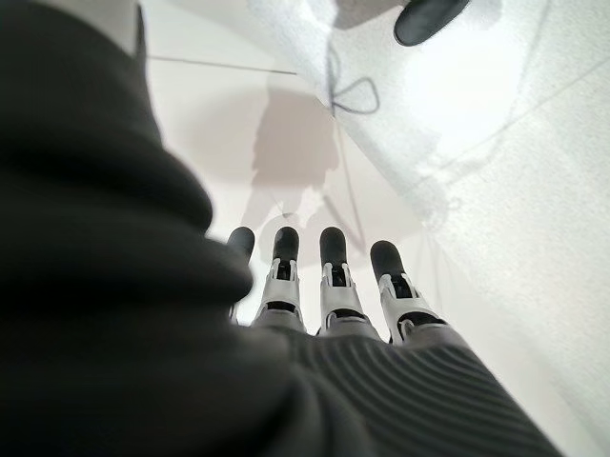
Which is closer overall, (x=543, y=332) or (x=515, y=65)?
(x=515, y=65)

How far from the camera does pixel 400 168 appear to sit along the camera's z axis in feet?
1.687

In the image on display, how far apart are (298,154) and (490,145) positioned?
0.379 m

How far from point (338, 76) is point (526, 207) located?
390mm

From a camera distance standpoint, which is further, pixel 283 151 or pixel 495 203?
pixel 495 203

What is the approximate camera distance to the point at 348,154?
15.80 inches

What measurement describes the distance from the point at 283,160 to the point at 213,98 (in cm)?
7.6

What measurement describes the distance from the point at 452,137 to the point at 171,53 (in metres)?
0.455

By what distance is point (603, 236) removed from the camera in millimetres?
454

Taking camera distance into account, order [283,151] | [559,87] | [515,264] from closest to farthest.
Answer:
[283,151] → [559,87] → [515,264]

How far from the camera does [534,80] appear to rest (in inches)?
16.50

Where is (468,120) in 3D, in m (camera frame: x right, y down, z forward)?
(0.308, -0.181, 0.462)

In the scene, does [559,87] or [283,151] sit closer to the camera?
[283,151]

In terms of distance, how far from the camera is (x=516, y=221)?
0.488 m

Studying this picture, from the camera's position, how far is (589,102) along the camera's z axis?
405mm

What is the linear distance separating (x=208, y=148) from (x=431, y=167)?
0.446 metres

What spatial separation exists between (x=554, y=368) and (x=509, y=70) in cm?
55.8

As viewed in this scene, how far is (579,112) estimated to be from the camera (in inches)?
16.31

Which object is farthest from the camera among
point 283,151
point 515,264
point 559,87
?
point 515,264

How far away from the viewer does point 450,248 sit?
53.6 centimetres

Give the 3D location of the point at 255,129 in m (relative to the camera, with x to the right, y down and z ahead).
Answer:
(-0.021, -0.089, 0.248)

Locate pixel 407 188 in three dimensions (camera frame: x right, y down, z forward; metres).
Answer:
(0.235, -0.078, 0.524)

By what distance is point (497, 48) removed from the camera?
0.419 metres
